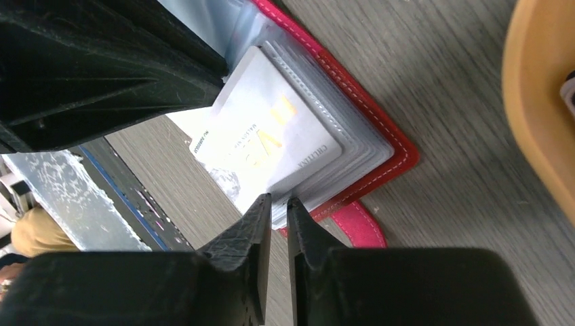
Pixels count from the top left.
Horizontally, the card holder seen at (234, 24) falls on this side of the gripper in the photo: left
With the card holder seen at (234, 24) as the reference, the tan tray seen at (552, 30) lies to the right in the picture.
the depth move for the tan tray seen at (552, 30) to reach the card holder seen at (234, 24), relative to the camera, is farther
